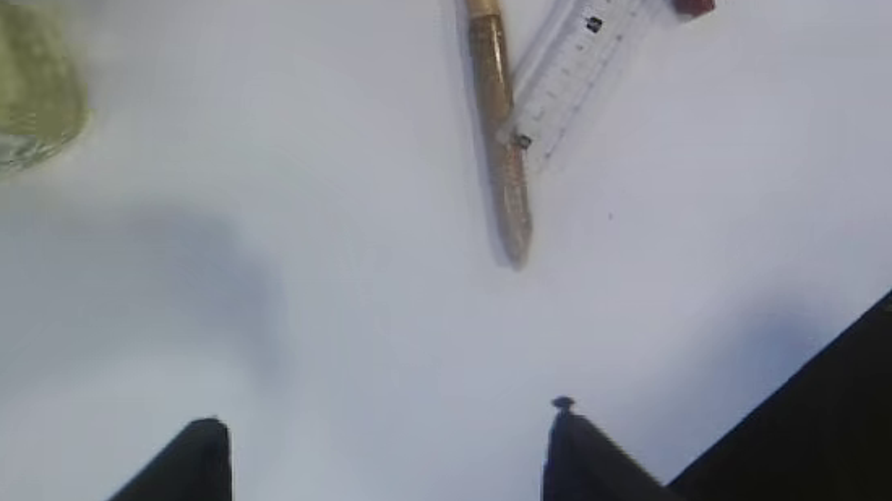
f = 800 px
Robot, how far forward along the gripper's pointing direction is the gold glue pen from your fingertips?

Along the tool axis, the gold glue pen sits beyond the tool tip by 8.2 inches.

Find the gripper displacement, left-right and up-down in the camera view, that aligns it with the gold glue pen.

Lining the jaws up with the gold glue pen requires a translation of 1.7 inches right and 1.0 inches up.

